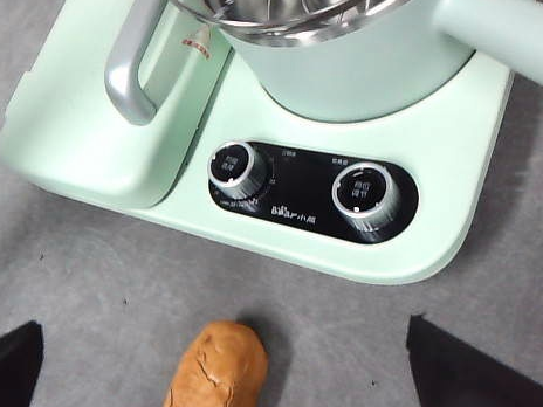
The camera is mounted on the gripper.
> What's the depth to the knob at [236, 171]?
32 centimeters.
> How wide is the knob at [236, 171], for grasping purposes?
4 centimeters.
